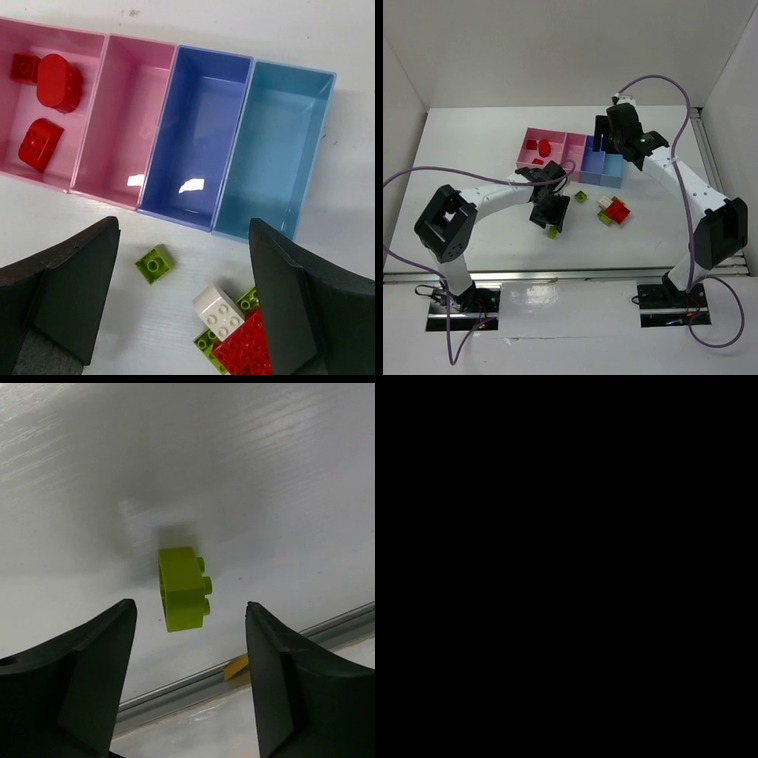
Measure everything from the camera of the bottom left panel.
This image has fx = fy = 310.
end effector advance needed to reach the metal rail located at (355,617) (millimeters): 52
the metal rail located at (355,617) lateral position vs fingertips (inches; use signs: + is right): 5.4
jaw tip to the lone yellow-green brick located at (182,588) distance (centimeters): 1.1
